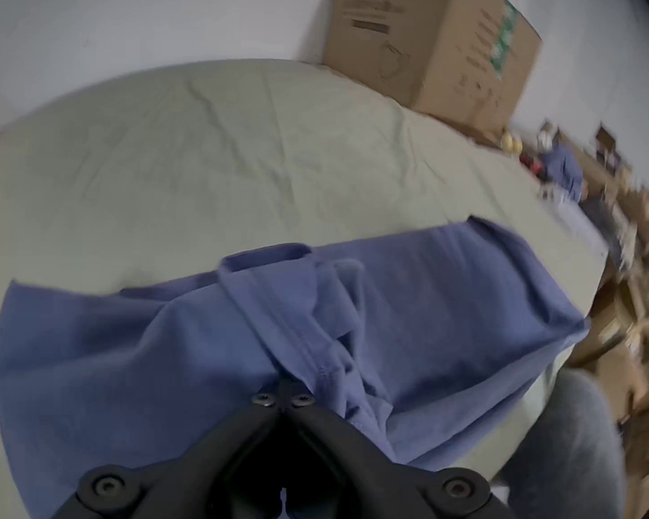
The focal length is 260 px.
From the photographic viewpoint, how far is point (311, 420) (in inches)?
2.88

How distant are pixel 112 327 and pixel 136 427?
6.1 centimetres

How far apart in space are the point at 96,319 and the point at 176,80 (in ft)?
2.264

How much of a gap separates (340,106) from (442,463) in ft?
1.821

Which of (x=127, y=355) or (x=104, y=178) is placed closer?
(x=127, y=355)

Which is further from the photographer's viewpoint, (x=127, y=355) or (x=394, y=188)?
(x=394, y=188)

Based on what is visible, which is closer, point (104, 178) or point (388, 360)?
point (388, 360)

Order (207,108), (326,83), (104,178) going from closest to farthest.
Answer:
(104,178)
(207,108)
(326,83)

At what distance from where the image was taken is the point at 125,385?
3.38 inches

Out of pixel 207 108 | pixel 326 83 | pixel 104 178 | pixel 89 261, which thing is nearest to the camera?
pixel 89 261

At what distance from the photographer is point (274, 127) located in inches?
13.10

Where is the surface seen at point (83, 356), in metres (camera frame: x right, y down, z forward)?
(-0.134, 0.055, 0.092)

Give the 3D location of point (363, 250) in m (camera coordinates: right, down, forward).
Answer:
(0.030, -0.007, 0.196)

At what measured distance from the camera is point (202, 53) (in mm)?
682

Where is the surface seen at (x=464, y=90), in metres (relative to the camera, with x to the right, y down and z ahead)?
(0.434, -0.499, 0.588)

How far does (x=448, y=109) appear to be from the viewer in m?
0.635

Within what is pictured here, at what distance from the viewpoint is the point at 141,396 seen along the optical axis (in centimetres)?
8.6

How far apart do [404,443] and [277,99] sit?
0.533 m

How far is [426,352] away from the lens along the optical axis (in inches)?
6.27

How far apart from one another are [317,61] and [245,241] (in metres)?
1.111

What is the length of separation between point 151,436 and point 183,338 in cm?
5.1

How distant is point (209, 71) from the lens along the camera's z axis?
580mm

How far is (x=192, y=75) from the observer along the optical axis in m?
0.536
